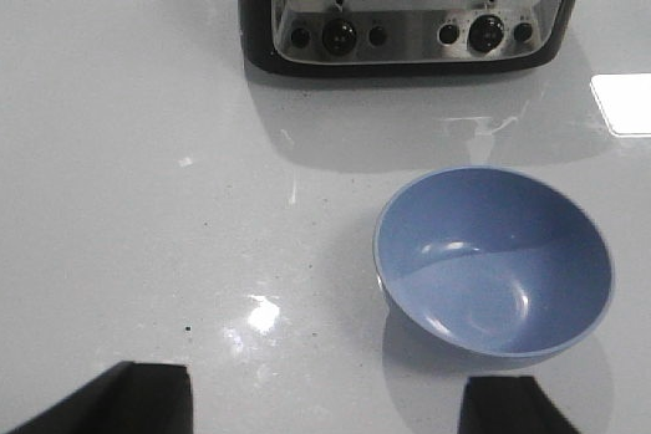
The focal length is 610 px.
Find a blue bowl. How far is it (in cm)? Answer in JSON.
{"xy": [488, 258], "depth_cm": 40.5}
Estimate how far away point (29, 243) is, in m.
0.410
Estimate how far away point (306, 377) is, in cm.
35.8
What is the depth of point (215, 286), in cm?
39.3
